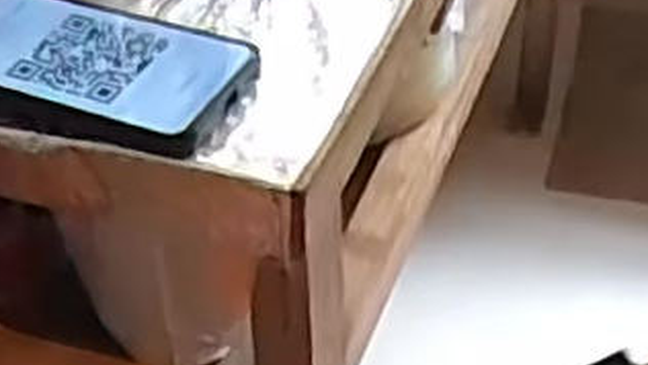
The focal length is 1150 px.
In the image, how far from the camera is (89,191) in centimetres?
49.0

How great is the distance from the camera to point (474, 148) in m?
1.827

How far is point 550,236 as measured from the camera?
1.515 metres

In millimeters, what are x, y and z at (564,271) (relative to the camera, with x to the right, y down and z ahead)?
(307, 115, 1501)

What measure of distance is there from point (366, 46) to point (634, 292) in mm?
1065

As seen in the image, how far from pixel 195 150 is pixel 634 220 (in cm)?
122.0

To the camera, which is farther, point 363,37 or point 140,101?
point 363,37

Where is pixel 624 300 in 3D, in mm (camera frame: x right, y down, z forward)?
(383, 151, 1506)

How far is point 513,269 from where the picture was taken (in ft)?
4.851

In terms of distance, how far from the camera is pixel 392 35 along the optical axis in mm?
545

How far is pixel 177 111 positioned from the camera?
18.86 inches

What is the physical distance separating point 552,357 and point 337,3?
99.7 centimetres

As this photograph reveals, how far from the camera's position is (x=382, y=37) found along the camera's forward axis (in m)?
0.540

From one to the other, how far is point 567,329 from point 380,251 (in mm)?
680

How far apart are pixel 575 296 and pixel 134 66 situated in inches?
42.69

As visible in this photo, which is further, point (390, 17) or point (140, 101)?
point (390, 17)

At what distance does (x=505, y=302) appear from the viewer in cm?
146.6

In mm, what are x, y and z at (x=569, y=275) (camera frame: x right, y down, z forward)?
(313, 120, 1504)

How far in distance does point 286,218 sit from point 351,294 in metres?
0.385

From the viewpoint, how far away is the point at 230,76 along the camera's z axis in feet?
1.643

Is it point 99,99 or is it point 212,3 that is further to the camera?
point 212,3
